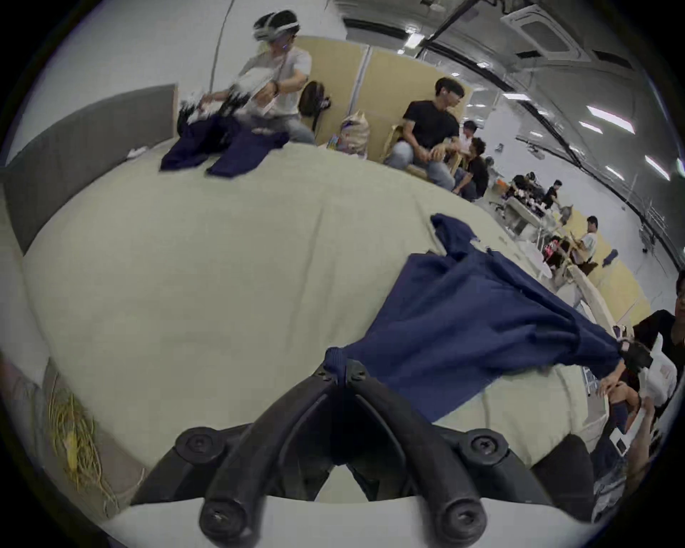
Q1. For this image, determine the depth of the surface at (369, 174). Measure in meters.
A1. It's roughly 0.708 meters from the lens.

Q2. How far from the camera would you say the surface at (414, 267) is (meters)?
A2. About 0.346 meters from the camera.

Q3. Which has the larger distance to the camera, the surface at (467, 128) or the surface at (414, 177)?
A3. The surface at (467, 128), it's more distant.

Q4. camera to the surface at (229, 378) distance pls
Measure in meters.
A4. It's 0.167 meters away.

